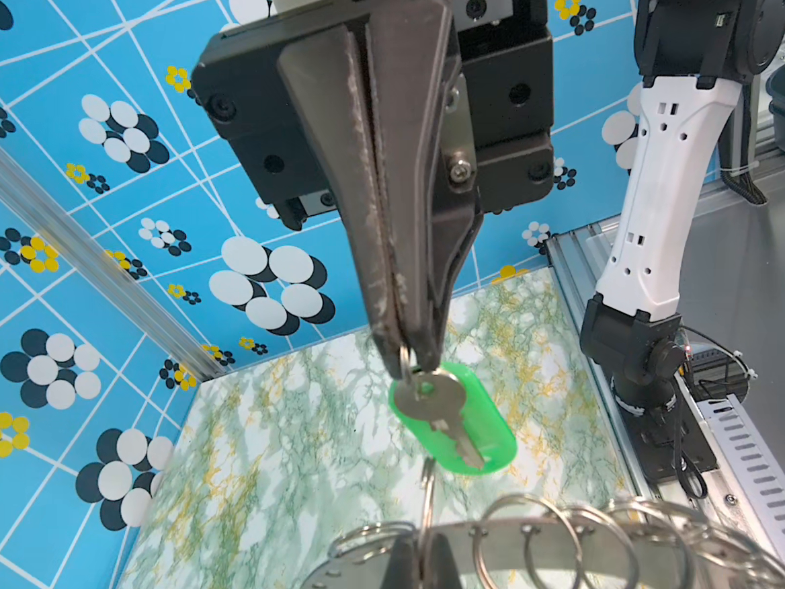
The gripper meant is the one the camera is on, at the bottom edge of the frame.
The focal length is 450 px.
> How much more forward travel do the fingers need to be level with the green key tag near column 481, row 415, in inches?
About 0.7in, forward only.
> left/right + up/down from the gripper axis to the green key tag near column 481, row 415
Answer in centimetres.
It's 1.6cm right and 2.0cm up in the gripper's frame.
